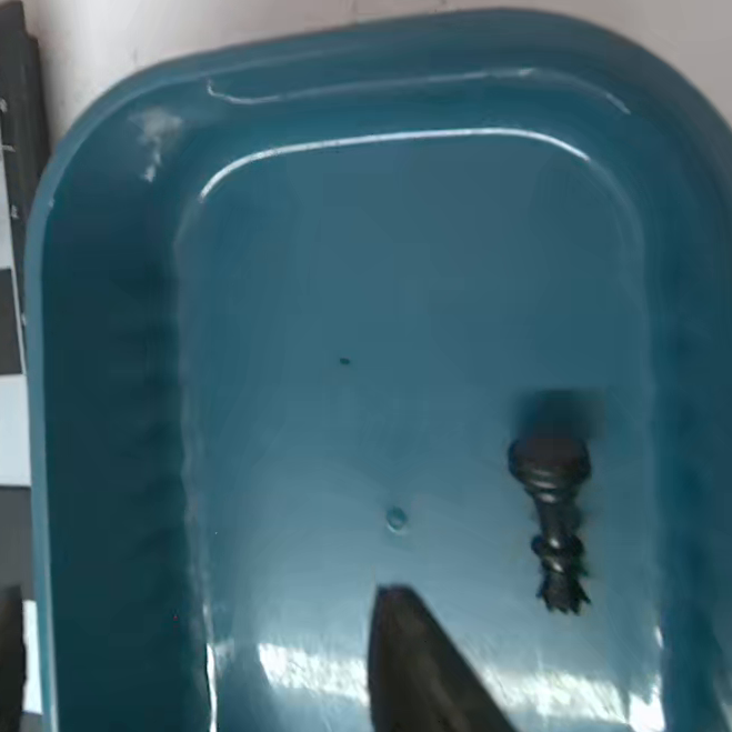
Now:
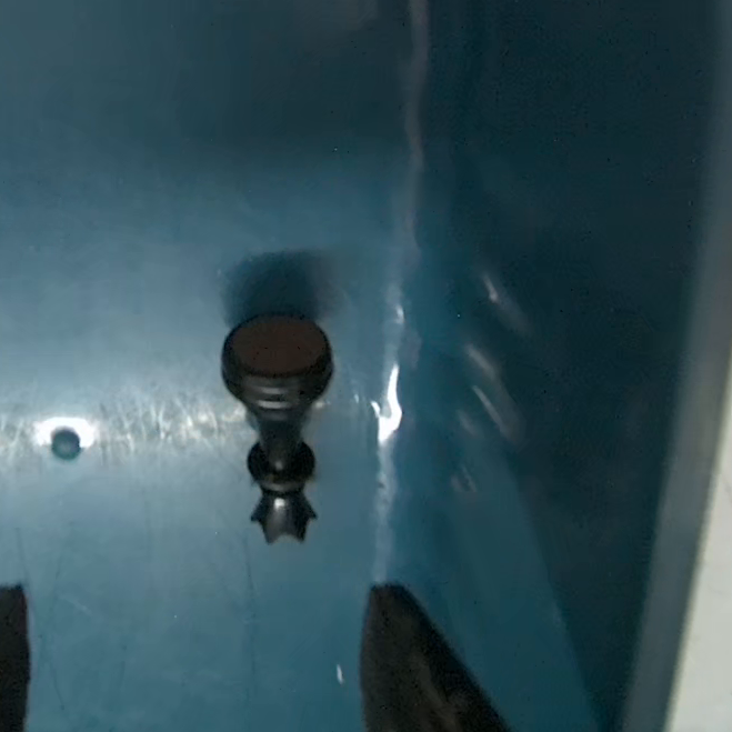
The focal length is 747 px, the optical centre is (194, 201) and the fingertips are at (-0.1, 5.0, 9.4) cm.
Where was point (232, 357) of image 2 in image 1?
[514, 453]
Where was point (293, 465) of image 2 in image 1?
[566, 546]
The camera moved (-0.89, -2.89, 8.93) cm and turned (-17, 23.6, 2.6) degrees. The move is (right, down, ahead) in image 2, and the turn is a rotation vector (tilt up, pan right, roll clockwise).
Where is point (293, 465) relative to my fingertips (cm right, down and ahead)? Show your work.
In image 1: (566, 546)
Lens distortion: small
Corrected for the turn = (566, 546) rotated by (17, -23.6, -2.6) degrees = (224, 273)
Shift in y = 273 - 465 = -192 px
Pixels from centre = 273 - 201 = 72 px
Depth = (focal length * move down - pixels from centre * move ahead) / shift = (747 * (-2.89) - 72 * 8.93) / (-192) = (-2158.83 - 642.96) / (-192) = -2801.79 / (-192) = 14.6 cm
Right of the camera ≈ 1.9 cm
Down from the camera ≈ 4.8 cm
From the fingertips = (right, down, depth) - fingertips = (1.9, 4.8, 14.6) - (-0.1, 5.0, 9.4) = (2.0, -0.2, 5.2) cm
Between the fingers? no
